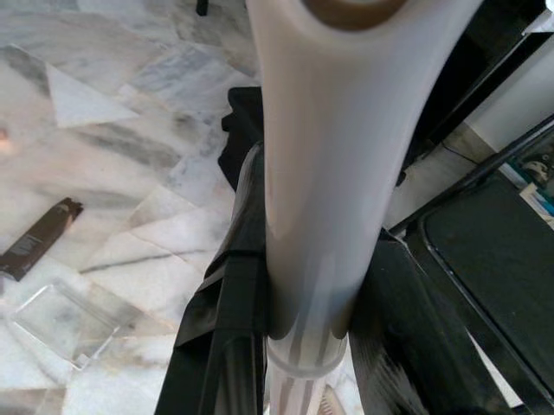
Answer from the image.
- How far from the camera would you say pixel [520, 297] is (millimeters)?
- 590 mm
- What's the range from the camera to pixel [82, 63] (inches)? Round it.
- 42 in
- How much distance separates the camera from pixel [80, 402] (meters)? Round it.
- 0.64 m
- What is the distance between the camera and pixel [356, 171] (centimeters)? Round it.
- 6 cm
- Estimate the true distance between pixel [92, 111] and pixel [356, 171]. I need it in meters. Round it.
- 1.09 m
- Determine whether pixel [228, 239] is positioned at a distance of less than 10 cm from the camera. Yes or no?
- Yes
